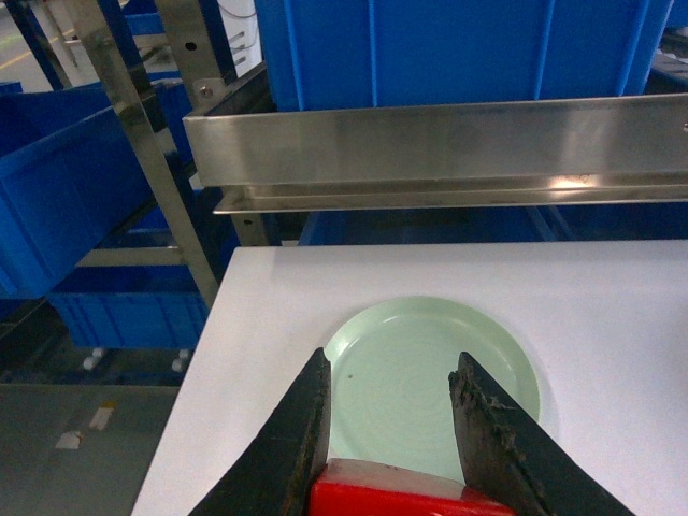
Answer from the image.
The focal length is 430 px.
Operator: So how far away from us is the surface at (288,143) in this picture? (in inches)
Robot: 15.6 inches
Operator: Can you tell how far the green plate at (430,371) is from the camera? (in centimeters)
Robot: 37.7 centimeters
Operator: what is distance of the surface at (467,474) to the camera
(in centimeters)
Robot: 8.7 centimeters
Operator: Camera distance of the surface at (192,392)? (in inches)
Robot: 15.2 inches
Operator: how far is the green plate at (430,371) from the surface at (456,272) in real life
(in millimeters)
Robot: 131 millimeters
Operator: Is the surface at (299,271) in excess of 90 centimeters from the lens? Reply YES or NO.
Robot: NO
